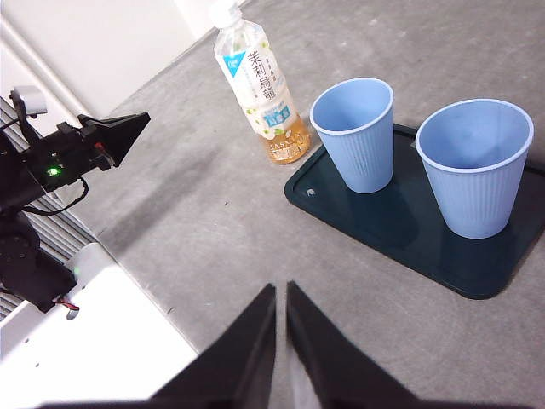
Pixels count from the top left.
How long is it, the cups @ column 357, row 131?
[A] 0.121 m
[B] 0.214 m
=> A
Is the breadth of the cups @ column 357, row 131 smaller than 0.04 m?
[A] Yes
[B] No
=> B
